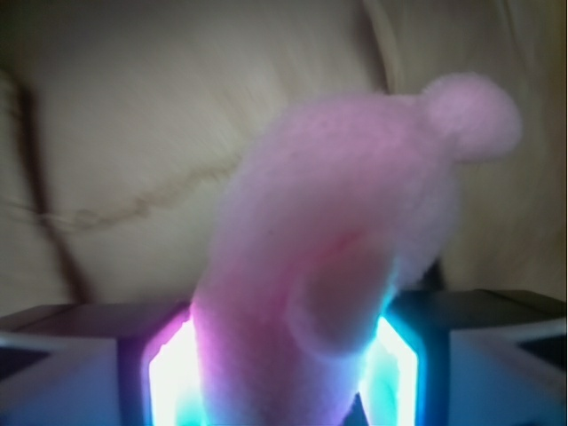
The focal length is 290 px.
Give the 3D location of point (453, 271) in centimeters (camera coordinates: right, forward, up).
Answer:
(5.6, 8.6, -1.6)

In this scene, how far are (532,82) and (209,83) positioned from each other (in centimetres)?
10.5

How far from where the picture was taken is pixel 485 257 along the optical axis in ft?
0.288

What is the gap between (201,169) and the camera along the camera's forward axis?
0.085 meters

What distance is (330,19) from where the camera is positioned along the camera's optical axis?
0.086m

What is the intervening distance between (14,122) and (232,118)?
2.61 inches

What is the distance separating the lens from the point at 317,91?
88 millimetres

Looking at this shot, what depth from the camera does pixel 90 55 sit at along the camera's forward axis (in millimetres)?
84

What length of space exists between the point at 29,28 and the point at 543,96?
167 millimetres

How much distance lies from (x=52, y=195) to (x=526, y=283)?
0.494ft

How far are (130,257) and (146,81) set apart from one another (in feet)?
0.173

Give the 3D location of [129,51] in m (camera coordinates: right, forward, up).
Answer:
(-0.043, 0.085, 0.050)

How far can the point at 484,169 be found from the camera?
89 millimetres

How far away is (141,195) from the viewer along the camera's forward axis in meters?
0.085

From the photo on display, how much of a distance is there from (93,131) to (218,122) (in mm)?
38

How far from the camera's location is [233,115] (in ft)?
0.282

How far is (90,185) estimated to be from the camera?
0.277 ft

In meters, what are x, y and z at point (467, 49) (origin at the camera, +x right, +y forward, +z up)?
(0.064, 0.088, 0.054)
